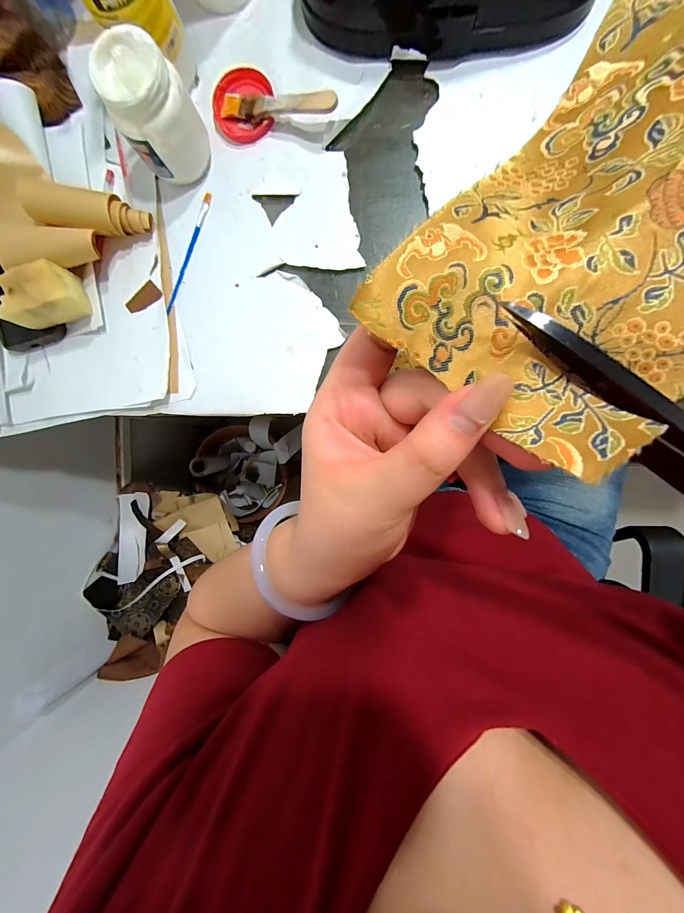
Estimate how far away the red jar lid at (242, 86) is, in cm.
36.1
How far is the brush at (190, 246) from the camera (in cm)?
37.7
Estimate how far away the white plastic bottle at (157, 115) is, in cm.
32.5
